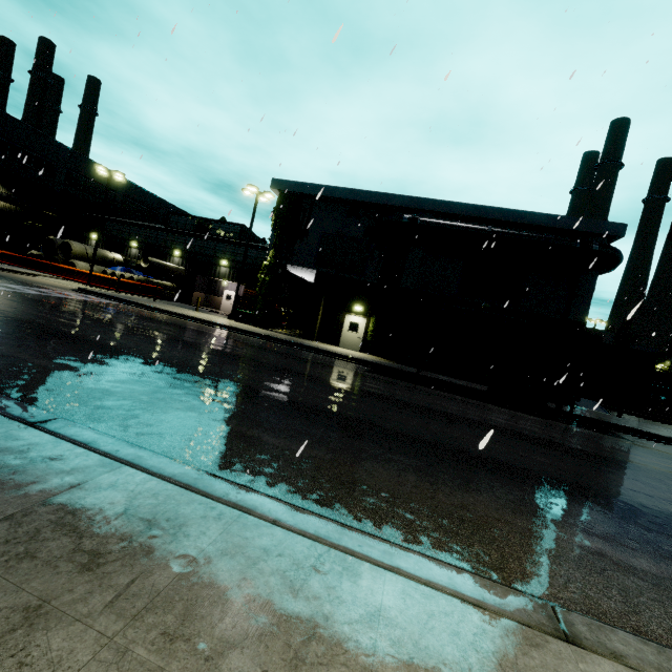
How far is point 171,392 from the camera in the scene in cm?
643

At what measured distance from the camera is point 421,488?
4734 millimetres

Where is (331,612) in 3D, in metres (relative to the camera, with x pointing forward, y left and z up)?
(2.08, 0.03, -1.71)

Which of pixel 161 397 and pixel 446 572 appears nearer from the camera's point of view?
pixel 446 572

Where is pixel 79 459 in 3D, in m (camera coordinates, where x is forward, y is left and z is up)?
(3.09, 2.36, -1.13)

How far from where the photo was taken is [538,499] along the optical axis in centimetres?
532

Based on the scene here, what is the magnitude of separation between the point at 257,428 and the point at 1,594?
3858 millimetres

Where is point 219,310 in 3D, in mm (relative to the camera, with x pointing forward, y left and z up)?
(38594, 13327, 2955)

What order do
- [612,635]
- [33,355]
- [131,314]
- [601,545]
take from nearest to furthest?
[612,635] < [601,545] < [33,355] < [131,314]

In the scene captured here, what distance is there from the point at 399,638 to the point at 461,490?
11.0 feet

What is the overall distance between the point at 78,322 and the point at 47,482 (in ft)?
36.2

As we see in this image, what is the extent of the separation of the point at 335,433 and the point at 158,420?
297 cm

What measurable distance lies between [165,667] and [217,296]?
39.6m

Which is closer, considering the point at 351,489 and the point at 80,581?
the point at 80,581

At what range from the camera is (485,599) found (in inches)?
97.1

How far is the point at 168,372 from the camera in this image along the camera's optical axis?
7.81 meters

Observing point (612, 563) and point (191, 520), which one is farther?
point (612, 563)

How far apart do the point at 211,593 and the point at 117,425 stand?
3342mm

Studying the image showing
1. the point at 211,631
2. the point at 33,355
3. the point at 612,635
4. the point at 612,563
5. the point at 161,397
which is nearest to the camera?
the point at 211,631

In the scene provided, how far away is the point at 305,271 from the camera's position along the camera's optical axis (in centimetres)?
2597

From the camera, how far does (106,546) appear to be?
2191 mm

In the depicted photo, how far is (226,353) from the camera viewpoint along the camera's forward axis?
39.9ft

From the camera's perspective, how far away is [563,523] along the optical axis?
15.3ft
